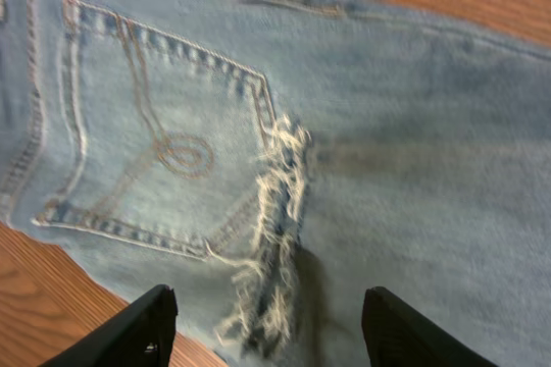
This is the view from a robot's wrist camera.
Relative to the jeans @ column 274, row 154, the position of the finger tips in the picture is lower.
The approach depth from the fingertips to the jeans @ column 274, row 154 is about 4.5 inches.
